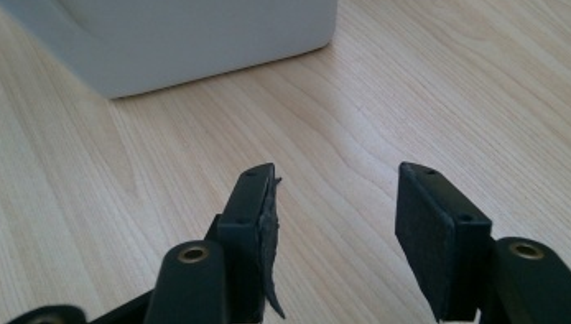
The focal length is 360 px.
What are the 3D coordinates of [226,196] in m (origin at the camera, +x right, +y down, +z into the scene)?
(-0.032, 0.019, 0.197)

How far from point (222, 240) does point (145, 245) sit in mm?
135

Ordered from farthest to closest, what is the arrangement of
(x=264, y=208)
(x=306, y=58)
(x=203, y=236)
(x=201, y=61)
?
(x=306, y=58) > (x=201, y=61) > (x=203, y=236) > (x=264, y=208)

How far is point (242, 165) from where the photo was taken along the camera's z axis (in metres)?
0.20

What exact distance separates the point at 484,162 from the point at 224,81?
0.16 m

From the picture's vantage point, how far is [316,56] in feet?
0.76

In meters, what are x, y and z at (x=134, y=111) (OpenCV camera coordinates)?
(-0.093, -0.032, 0.227)

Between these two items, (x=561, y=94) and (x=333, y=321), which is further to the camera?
(x=561, y=94)

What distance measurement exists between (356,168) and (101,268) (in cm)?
14.3

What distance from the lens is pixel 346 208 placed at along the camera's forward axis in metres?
0.19

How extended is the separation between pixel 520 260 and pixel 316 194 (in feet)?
0.44

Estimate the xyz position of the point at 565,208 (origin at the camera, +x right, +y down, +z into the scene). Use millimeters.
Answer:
(145, 24, 175)

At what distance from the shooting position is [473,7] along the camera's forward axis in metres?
0.23

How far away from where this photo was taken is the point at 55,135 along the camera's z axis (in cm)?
22.6

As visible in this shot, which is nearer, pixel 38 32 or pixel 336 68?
pixel 38 32

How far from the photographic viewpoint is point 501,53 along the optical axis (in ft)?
0.72

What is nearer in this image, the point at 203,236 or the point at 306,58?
the point at 203,236

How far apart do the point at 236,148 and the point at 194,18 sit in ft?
0.23

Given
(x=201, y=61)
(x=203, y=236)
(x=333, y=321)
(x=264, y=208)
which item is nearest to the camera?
(x=264, y=208)

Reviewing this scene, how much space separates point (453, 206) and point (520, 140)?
15.6 cm

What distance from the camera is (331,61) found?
228mm

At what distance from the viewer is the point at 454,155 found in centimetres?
19.4

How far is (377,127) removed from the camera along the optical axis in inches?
8.09
